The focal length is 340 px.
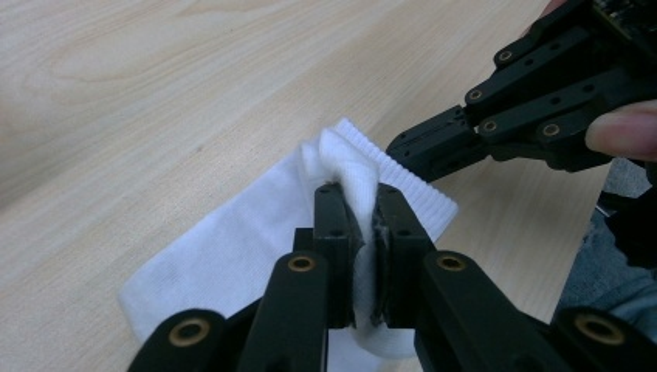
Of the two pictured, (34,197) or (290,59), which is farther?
(290,59)

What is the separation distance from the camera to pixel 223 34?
7.46 inches

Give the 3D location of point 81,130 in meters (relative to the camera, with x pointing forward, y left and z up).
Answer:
(0.144, 0.107, 0.024)

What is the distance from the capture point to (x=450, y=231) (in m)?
0.177

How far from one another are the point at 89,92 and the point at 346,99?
0.420 feet

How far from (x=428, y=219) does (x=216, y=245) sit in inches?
3.58

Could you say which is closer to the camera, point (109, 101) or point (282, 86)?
point (109, 101)

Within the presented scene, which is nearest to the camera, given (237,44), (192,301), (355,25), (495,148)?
(192,301)

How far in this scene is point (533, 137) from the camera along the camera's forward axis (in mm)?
129

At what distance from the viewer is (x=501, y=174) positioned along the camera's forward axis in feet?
0.673

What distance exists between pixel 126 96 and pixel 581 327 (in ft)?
0.598

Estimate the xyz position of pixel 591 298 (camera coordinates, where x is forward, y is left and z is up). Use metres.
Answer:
(0.226, -0.180, -0.077)

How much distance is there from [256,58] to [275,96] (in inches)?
1.09

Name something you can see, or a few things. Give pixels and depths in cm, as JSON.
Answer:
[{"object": "sock", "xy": [231, 248], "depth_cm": 13.7}]

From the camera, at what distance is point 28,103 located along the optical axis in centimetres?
14.3

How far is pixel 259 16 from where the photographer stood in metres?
0.203

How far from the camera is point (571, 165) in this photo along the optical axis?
0.127 m

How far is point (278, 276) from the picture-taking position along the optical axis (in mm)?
66
